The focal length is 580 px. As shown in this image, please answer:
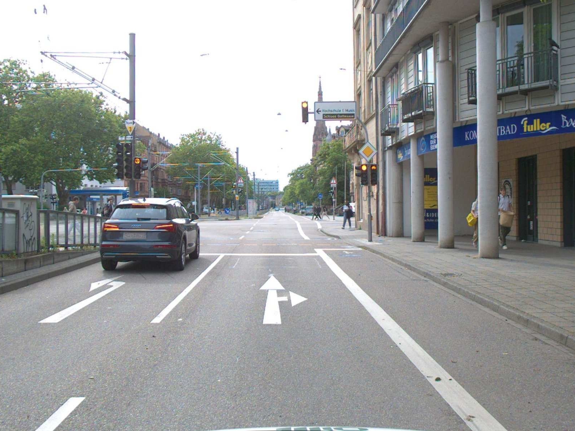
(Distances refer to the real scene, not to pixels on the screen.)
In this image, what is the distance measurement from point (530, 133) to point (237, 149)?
4934cm

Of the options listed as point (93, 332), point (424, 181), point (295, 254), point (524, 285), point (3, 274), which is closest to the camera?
point (93, 332)

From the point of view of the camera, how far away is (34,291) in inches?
405

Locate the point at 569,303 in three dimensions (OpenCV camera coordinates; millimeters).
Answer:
(4042, 1206, 8303)

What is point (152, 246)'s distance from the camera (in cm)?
1277

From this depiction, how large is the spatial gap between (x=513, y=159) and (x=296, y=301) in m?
15.7

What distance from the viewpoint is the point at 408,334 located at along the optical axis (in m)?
6.94

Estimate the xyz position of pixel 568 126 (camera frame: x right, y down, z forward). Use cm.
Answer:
(771, -232, 1587)

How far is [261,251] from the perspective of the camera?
18769mm

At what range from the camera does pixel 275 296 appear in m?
9.86

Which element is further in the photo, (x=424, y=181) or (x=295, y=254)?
(x=424, y=181)

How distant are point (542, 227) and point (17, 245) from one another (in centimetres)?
1631

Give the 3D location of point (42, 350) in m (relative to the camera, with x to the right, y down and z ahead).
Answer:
(-2.59, 1.36, 6.15)

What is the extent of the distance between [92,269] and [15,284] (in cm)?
339

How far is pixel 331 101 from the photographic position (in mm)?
24052

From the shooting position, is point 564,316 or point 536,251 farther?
point 536,251

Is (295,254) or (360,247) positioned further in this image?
(360,247)

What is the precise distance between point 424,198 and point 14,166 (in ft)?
236

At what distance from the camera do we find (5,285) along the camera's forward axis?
1009cm

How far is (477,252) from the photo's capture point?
1631cm

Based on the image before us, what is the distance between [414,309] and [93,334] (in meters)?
4.54

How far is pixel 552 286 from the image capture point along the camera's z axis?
990cm

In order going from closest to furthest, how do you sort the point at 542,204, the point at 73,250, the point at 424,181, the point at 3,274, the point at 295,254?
the point at 3,274
the point at 73,250
the point at 295,254
the point at 542,204
the point at 424,181
